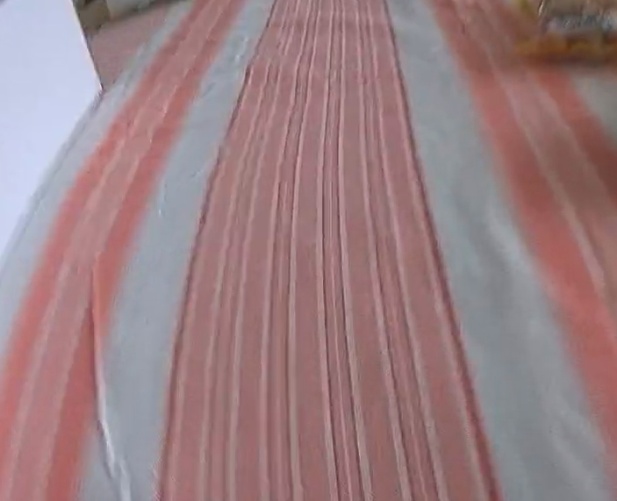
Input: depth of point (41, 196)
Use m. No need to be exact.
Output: approx. 0.27m
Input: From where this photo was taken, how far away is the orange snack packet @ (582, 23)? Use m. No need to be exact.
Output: approx. 0.25m
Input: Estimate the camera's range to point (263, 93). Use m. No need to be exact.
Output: approx. 0.28m
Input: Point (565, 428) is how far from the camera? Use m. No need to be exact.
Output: approx. 0.12m
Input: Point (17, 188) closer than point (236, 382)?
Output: nope
